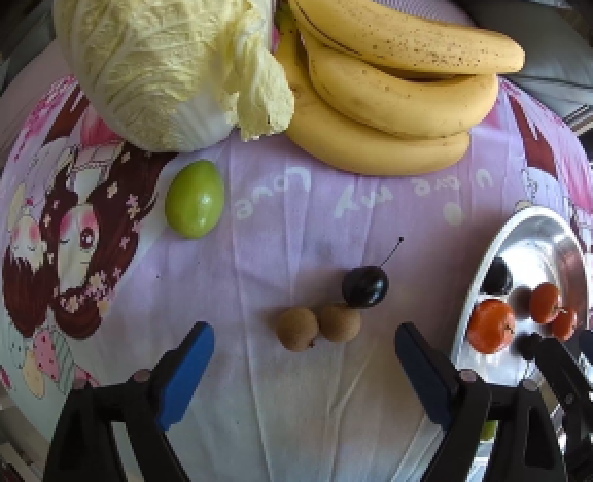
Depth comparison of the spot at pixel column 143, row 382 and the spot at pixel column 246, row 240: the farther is the spot at pixel column 246, row 240.
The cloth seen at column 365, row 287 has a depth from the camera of 13.2cm.
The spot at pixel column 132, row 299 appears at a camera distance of 15.1cm.
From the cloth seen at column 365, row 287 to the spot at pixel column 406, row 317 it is 4.5cm.
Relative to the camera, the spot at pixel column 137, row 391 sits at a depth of 5.6cm.
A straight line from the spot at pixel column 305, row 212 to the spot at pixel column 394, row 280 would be 7.4cm long.
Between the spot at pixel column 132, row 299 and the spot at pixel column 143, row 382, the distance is 11.4cm.
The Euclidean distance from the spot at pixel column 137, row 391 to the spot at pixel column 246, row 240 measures 11.3cm.
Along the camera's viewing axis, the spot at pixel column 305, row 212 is 15.9cm out.
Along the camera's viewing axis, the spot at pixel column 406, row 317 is 14.7cm out.
